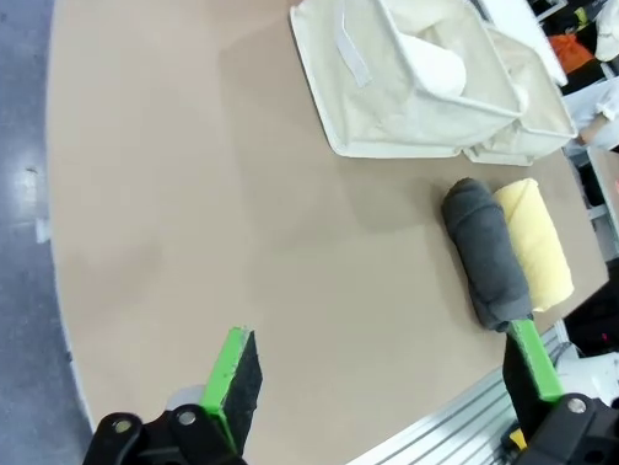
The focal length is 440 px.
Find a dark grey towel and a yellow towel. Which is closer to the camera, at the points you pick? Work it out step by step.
Dark grey towel: pixel (472, 214), depth ≈ 57.2 cm
Yellow towel: pixel (532, 230), depth ≈ 69.2 cm
Comparison: 57.2 < 69.2
Answer: dark grey towel
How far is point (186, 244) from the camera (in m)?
0.34
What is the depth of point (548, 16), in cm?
436.0
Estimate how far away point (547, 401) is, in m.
0.10
